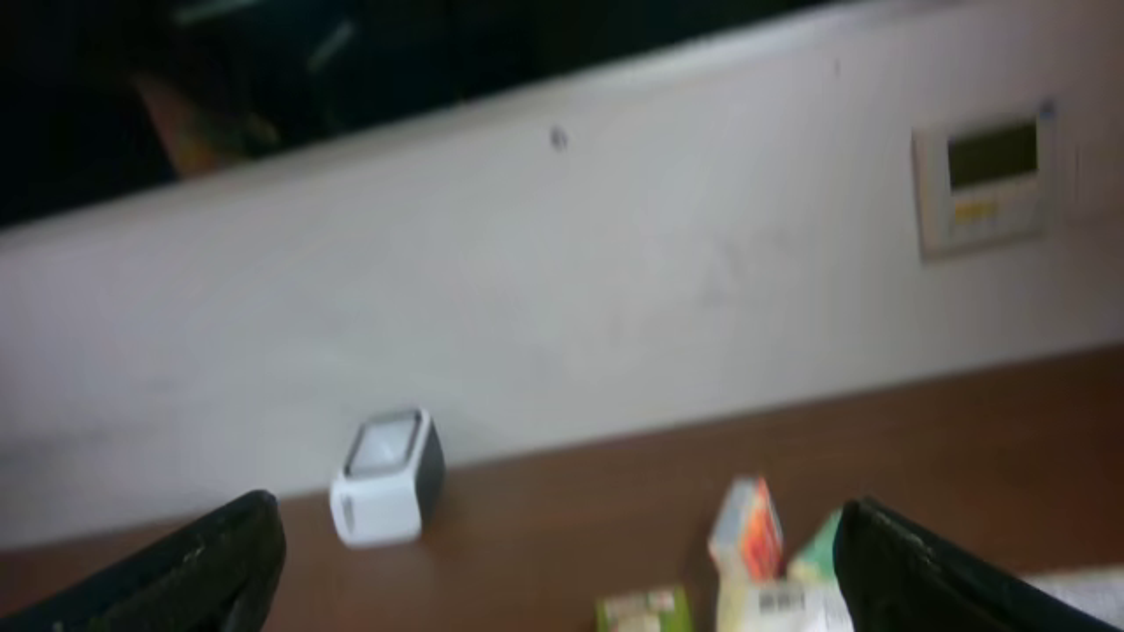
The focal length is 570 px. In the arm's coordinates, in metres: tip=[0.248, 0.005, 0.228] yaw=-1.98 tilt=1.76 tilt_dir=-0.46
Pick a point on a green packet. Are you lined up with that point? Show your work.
Green packet: at (638, 604)
Spot straight below the gripper: below the image
Error right in the image ≈ 0.001 m
Error up in the image ≈ 0.198 m
Image right, in the arm's axes = (cos(yaw), sin(yaw)) = (cos(-1.98), sin(-1.98)) = (-0.398, -0.917)
Image up, in the arm's axes = (-sin(yaw), cos(yaw)) = (0.917, -0.398)
Move = error right × image right + error up × image up = 0.001 × (-0.398, -0.917) + 0.198 × (0.917, -0.398) = (0.181, -0.080) m
New position = tip + move = (0.248, 0.005) + (0.181, -0.080) = (0.429, -0.075) m
Length of the move = √(0.181² + (-0.080)²) = 0.198 m
Lined up (within 0.02 m)? 0.198 ≥ 0.02, so no
